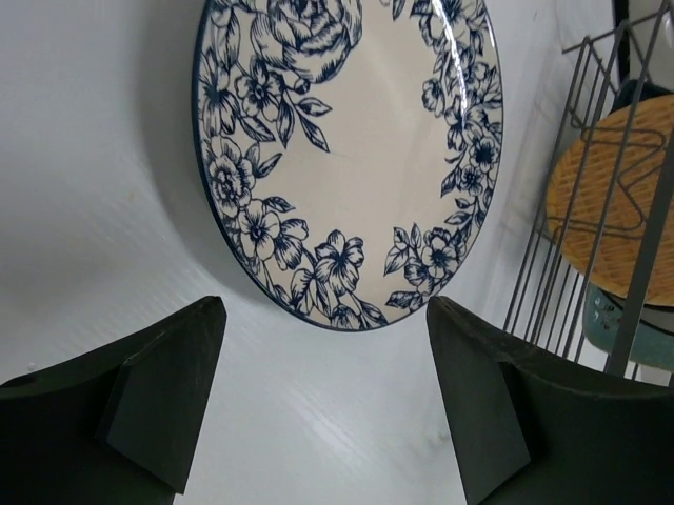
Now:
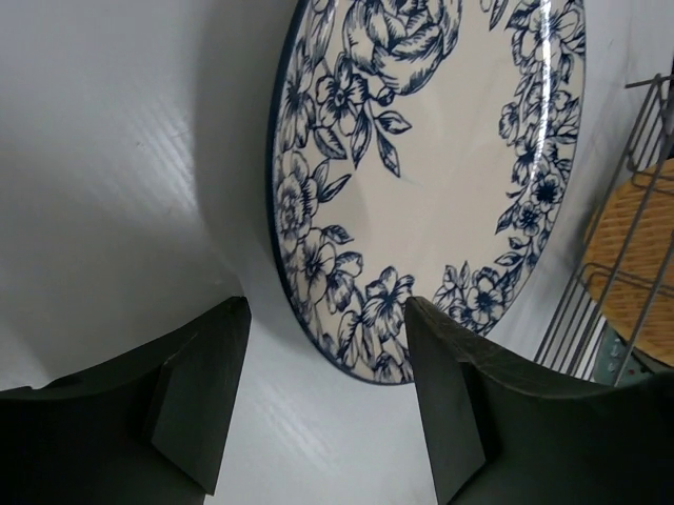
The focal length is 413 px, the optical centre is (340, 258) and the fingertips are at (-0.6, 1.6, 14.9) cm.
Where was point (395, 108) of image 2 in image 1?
[313, 95]
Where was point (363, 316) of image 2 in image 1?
[316, 273]
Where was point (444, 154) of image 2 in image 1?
[371, 129]
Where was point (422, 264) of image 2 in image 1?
[368, 227]
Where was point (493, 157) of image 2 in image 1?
[423, 128]
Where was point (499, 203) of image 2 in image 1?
[440, 169]
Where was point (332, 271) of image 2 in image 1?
[279, 235]
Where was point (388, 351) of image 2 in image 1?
[345, 304]
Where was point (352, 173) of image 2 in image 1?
[282, 152]
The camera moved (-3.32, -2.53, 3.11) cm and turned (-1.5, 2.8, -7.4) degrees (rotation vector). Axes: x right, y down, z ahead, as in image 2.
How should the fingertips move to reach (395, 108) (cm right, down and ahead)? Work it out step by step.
Same point in image 1: (313, 95)
Lens distortion: small
Without the rotation = (313, 95) rotated by (1.5, -2.8, 7.4) degrees = (315, 78)
Shift in x = 315 − 395 = -80 px
Pixels from centre = 315 − 340 = -25 px
Depth = (focal length × move right − pixels from centre × move ahead) / shift = (413 × (-3.32) − (-25) × 3.11) / (-80) = (-1371.16 − (-77.75)) / (-80) = -1293.41 / (-80) = 16.2 cm
Right of the camera = (x − centre x) × depth / focal length = (395 − 340) × 16.2 / 413 = 2.2 cm
Down from the camera = (y − centre y) × depth / focal length = (108 − 258) × 16.2 / 413 = -5.9 cm
Offset = (right, down, depth) − fingertips = (2.2, -5.9, 16.2) − (-0.6, 1.6, 14.9) = (2.8, -7.5, 1.3) cm
Is that point where the fingertips would close? no
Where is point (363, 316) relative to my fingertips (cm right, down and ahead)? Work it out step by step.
Same point in image 1: (316, 273)
Lens distortion: small
Without the rotation = (316, 273) rotated by (1.5, -2.8, 7.4) degrees = (295, 258)
Shift in x = 295 − 363 = -68 px
Pixels from centre = 295 − 340 = -45 px
Depth = (focal length × move right − pixels from centre × move ahead) / shift = (413 × (-3.32) − (-45) × 3.11) / (-68) = (-1371.16 − (-139.95)) / (-68) = -1231.21 / (-68) = 18.1 cm
Right of the camera = (x − centre x) × depth / focal length = (363 − 340) × 18.1 / 413 = 1.0 cm
Down from the camera = (y − centre y) × depth / focal length = (316 − 258) × 18.1 / 413 = 2.5 cm
Offset = (right, down, depth) − fingertips = (1.0, 2.5, 18.1) − (-0.6, 1.6, 14.9) = (1.6, 0.9, 3.2) cm
Is that point where the fingertips would close? no
